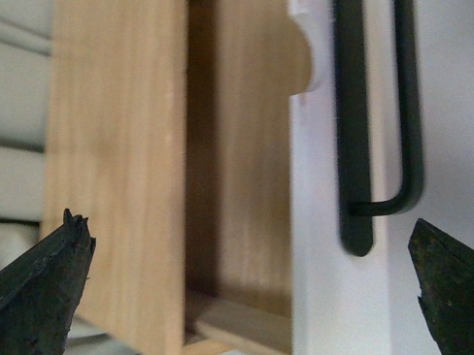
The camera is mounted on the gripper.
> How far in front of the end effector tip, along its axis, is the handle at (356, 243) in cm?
6.8 centimetres.
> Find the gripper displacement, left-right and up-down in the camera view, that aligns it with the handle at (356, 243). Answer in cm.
Right 6.5 centimetres / down 6.7 centimetres.
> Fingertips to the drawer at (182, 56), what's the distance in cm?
18.0 centimetres.
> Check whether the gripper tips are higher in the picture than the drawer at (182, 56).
No.
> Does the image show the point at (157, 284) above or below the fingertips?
Below.
